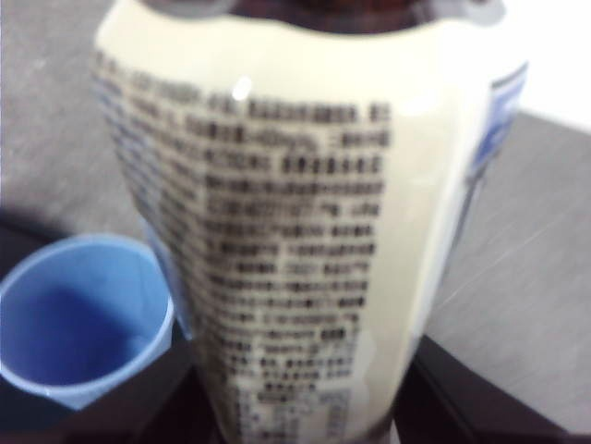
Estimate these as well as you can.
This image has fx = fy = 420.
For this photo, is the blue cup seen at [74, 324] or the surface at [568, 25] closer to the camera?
The blue cup seen at [74, 324].
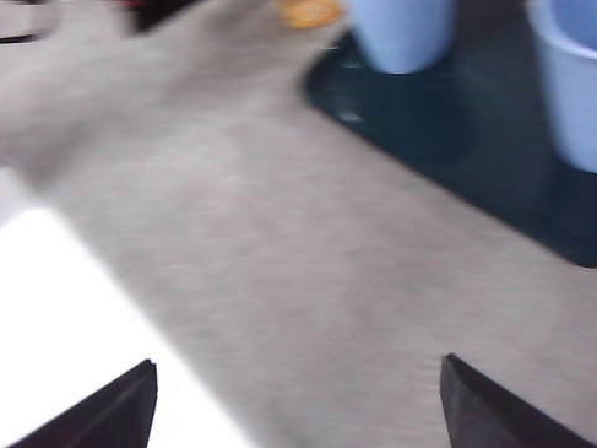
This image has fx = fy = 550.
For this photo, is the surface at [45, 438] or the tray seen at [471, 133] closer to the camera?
The surface at [45, 438].
